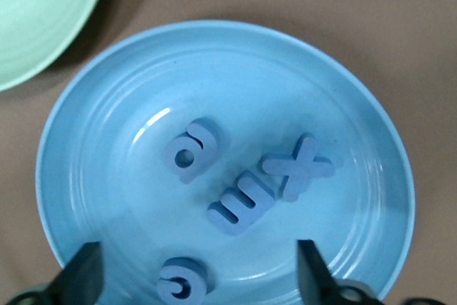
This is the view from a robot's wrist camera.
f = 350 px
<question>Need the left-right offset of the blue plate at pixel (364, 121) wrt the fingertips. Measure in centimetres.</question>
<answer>Right by 7.7 cm</answer>
